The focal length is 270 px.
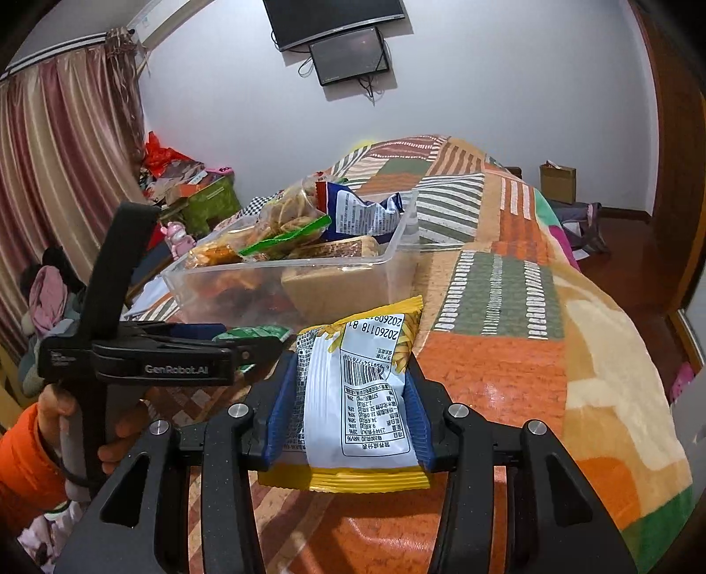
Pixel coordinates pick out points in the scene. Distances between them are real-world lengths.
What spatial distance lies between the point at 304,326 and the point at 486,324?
5.68 inches

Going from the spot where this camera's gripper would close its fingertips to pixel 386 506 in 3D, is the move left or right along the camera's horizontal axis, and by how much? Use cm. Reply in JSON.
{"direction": "right", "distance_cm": 1.9}

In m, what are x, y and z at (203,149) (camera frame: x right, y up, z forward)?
(-1.069, 1.084, 1.649)

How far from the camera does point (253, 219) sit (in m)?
0.38

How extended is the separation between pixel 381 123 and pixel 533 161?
0.94 m

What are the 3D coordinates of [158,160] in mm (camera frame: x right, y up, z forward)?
(-1472, 1046, 1588)

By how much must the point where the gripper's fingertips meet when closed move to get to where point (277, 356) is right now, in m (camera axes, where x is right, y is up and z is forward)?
(-0.051, -0.010, 0.064)

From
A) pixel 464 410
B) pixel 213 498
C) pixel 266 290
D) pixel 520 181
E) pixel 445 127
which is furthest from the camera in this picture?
pixel 445 127

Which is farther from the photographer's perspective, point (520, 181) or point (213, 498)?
point (520, 181)

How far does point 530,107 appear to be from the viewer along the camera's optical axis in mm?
994

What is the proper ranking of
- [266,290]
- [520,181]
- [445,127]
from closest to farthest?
[266,290], [520,181], [445,127]

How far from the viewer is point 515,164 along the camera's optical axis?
1.26 m

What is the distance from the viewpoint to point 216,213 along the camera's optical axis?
1.61 m

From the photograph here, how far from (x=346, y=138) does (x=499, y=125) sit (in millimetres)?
918

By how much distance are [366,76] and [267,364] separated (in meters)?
1.59

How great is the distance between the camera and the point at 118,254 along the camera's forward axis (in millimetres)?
109

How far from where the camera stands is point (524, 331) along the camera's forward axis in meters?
0.16

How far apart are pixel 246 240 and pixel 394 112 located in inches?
57.65

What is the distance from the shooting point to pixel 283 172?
1679mm

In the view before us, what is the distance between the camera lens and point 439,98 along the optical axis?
1153mm

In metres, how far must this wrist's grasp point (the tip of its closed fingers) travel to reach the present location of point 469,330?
0.10

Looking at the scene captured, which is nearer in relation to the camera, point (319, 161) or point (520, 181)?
point (520, 181)

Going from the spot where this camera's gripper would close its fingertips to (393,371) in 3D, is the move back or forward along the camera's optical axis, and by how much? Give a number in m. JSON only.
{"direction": "back", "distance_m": 0.027}

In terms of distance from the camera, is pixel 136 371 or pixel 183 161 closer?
pixel 136 371

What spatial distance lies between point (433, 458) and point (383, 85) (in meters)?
1.65

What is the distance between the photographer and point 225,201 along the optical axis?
169.1 centimetres

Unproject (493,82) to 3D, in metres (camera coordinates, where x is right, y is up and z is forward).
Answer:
(0.809, 1.149, 0.986)
